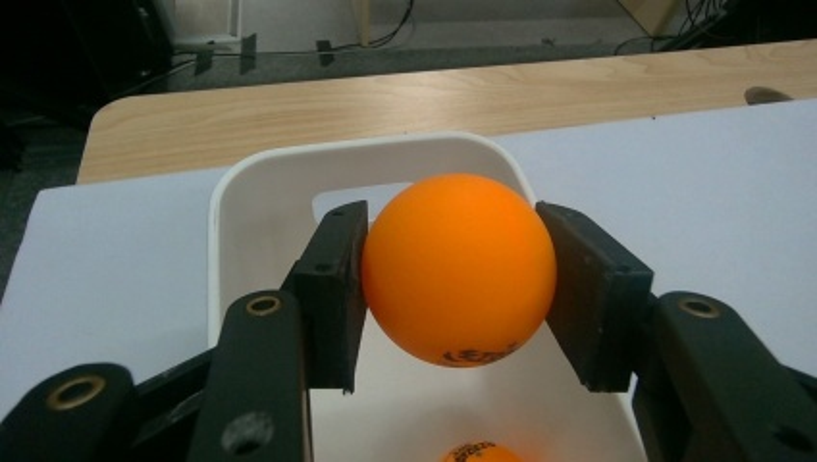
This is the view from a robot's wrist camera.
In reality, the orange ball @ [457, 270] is 4.1 centimeters wide.
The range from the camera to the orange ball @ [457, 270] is 8.0 centimeters.
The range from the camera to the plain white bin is 18.5 centimeters.
